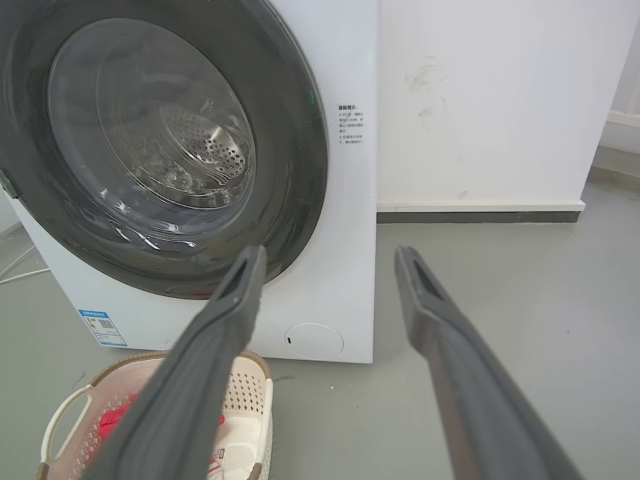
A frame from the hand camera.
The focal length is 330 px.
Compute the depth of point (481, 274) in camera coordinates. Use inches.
Around 34.8 inches.
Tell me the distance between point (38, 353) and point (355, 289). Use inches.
roughly 31.3 inches
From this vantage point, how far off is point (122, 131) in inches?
About 19.5 inches from the camera.
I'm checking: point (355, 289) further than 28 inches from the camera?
no
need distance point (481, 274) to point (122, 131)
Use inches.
That's roughly 34.1 inches.
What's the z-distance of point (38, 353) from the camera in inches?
It's about 30.7 inches away.
